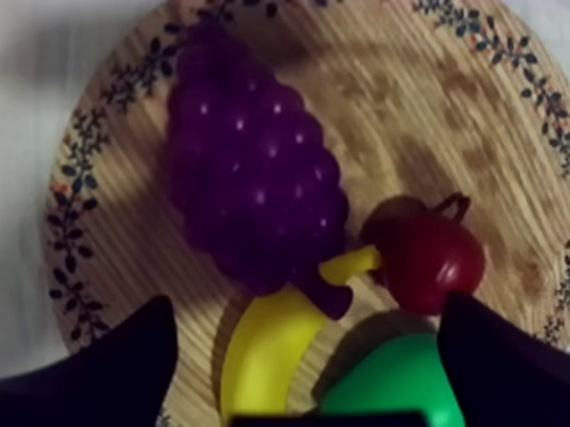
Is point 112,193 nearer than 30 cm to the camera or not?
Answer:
Yep
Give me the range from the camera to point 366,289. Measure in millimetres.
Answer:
Maybe 231 mm.
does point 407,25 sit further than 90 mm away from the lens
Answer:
Yep
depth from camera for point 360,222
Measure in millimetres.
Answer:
Looks like 225 mm.
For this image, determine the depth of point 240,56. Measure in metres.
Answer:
Somewhere near 0.17 m.
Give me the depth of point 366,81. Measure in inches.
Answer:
The camera is 8 in from point 366,81.
